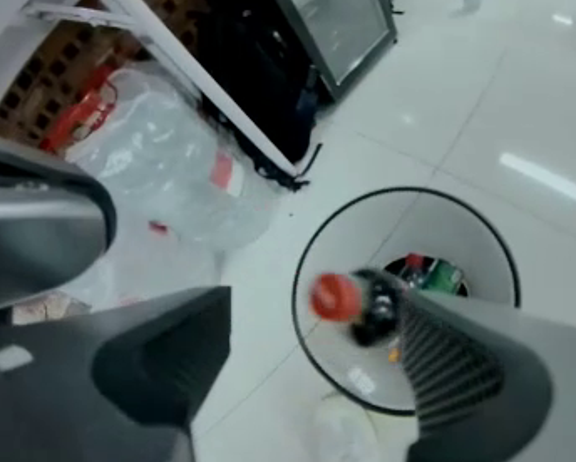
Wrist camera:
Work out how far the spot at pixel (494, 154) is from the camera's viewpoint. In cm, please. Roughly 43.7 centimetres.
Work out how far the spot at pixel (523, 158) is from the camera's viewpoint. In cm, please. Roughly 39.9 centimetres.
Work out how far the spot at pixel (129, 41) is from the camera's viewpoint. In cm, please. Roughly 60.5 centimetres.
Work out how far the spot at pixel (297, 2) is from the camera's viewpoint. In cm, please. Roughly 46.1 centimetres.
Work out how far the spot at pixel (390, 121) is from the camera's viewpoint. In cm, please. Roughly 61.2 centimetres.
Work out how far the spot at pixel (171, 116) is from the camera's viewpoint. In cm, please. Roughly 41.3 centimetres.
